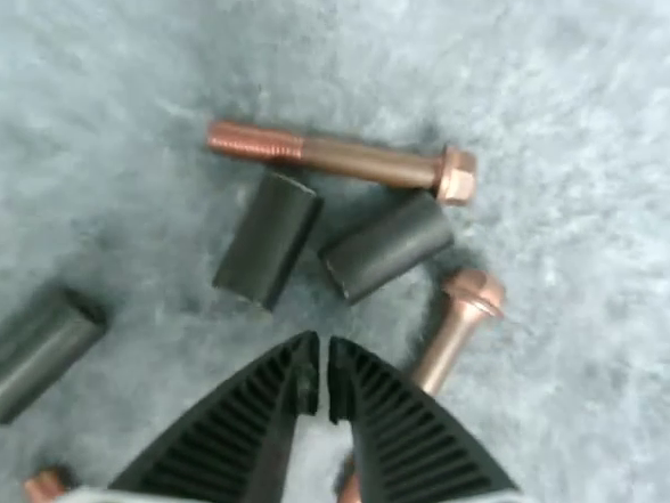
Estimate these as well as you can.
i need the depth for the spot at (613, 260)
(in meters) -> approx. 0.147 m
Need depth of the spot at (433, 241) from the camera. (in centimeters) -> approx. 13.7 cm
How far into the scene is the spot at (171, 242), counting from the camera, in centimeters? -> approx. 14.7 cm
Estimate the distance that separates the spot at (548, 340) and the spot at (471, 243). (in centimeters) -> approx. 3.5 cm
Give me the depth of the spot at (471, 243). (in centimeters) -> approx. 14.6 cm
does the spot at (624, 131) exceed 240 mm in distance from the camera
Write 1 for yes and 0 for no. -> 0
